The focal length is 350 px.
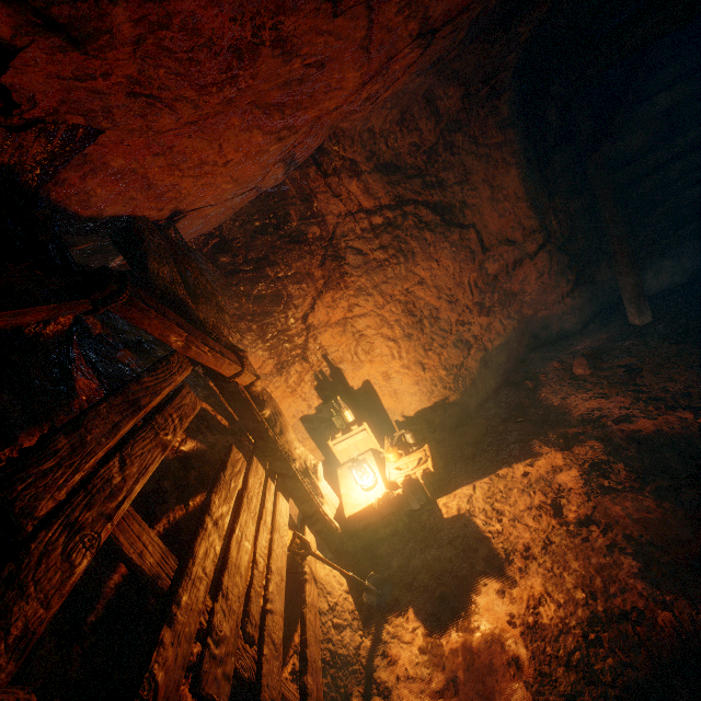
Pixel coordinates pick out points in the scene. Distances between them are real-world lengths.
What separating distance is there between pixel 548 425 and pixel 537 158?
155 inches

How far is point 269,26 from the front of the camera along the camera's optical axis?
157cm

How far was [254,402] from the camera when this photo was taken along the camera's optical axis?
403 cm

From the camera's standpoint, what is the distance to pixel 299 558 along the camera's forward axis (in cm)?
362

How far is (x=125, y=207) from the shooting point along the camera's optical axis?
113 inches

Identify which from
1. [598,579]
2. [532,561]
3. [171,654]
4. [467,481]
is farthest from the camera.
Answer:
[467,481]

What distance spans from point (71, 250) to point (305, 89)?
2.54 metres

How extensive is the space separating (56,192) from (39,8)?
1.48m

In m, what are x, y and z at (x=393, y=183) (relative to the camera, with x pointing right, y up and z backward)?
(0.61, 2.35, -4.94)

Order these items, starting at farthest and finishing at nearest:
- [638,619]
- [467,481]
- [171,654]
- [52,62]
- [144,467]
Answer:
[467,481]
[638,619]
[144,467]
[171,654]
[52,62]

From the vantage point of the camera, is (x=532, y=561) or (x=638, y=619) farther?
(x=532, y=561)

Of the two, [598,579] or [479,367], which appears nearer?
[598,579]

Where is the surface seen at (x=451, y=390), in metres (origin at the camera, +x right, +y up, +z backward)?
(1.67, -0.66, -5.77)

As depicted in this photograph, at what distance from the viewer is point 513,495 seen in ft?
13.2

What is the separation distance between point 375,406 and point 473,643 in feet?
11.8

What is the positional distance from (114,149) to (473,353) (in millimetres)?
5460

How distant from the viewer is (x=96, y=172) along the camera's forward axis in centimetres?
228

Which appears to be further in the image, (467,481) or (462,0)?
(467,481)

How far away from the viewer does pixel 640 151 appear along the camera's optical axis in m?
5.56

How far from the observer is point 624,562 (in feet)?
9.53

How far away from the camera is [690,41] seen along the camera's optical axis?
17.0 ft

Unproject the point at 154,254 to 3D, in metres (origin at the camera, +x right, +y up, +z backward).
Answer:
(-1.74, 0.85, -3.12)

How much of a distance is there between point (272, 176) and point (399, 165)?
1.87 meters
